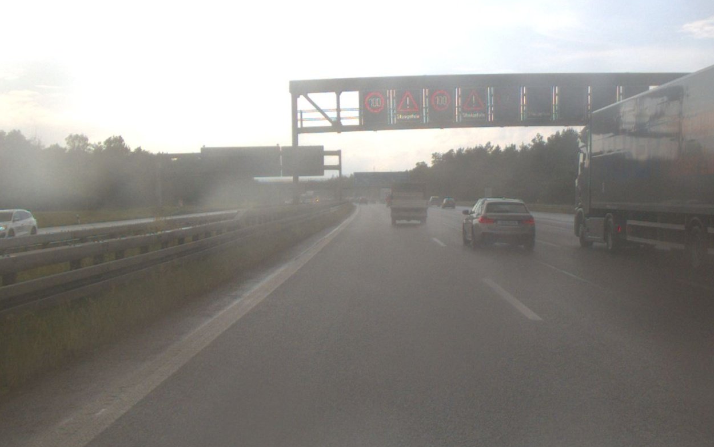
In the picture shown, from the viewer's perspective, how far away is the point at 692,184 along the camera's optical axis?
19106mm

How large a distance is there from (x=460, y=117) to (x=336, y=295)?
3977 centimetres

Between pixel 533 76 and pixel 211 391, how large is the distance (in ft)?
158

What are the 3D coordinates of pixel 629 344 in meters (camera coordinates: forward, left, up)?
(9.48, -2.82, -1.20)

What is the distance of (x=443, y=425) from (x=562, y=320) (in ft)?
18.3

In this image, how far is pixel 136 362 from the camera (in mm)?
8493

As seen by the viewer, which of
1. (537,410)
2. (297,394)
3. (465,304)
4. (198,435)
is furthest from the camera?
(465,304)

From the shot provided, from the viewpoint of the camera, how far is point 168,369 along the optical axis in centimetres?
831

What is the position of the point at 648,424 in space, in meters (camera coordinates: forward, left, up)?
(6.19, -1.97, -1.30)

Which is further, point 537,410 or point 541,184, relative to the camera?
point 541,184

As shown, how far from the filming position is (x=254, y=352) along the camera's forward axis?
9.06m

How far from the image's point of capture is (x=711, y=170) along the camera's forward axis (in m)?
17.7

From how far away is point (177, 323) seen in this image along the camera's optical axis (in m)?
11.4

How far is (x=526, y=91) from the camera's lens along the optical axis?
52.8 m

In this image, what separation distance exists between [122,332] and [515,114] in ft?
147

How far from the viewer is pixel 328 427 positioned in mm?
6338

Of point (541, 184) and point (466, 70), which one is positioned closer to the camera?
point (541, 184)

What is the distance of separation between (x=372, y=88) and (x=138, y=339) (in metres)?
43.7

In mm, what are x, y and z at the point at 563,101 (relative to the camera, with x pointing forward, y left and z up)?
(52936, -11979, 6739)

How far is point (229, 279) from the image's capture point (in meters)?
17.0

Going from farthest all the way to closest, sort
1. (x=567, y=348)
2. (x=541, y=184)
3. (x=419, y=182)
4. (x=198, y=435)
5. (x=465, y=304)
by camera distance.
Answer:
(x=419, y=182)
(x=541, y=184)
(x=465, y=304)
(x=567, y=348)
(x=198, y=435)

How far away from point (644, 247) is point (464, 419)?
19047mm

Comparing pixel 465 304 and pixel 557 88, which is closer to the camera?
pixel 465 304
